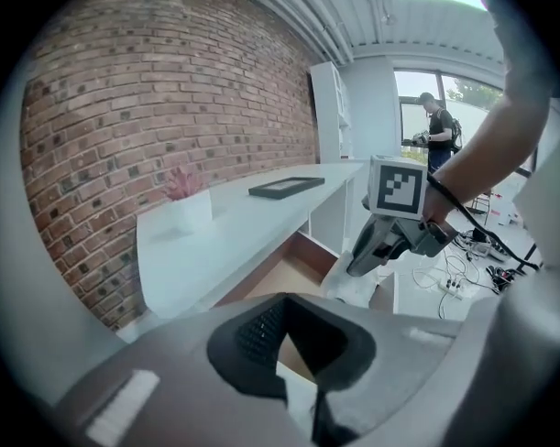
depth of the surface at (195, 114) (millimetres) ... 497
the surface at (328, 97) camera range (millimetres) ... 1126
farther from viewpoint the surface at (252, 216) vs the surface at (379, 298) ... surface at (379, 298)
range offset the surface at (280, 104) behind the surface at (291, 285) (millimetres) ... 551
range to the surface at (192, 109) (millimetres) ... 475
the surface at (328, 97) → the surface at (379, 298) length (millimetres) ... 1784
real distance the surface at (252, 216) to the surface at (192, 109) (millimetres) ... 705
